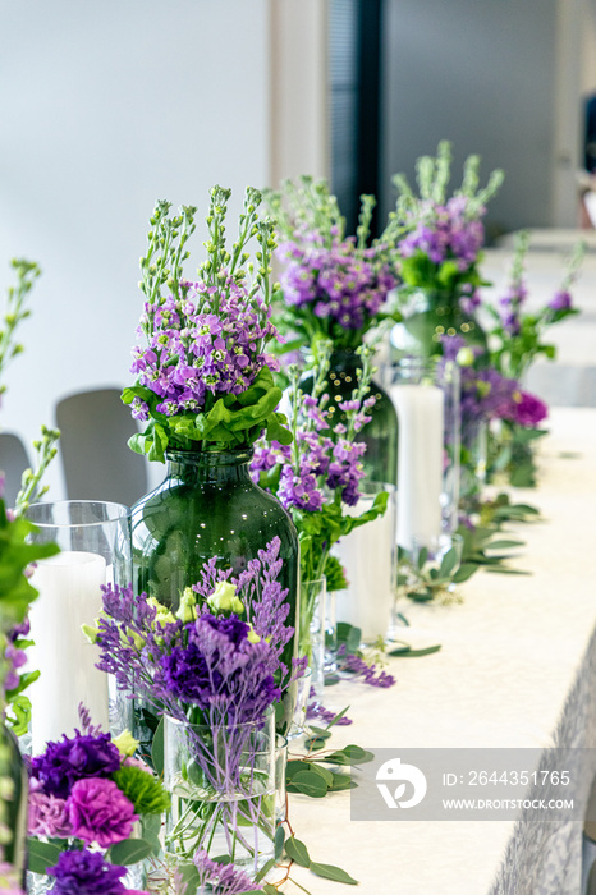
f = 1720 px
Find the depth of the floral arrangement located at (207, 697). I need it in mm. 1369mm
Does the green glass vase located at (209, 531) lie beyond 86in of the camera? nope
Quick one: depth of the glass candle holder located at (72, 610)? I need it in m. 1.517m
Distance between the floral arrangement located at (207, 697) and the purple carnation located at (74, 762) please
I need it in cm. 11.7cm
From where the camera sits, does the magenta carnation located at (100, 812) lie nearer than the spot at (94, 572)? yep
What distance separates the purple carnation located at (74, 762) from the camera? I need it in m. 1.335m
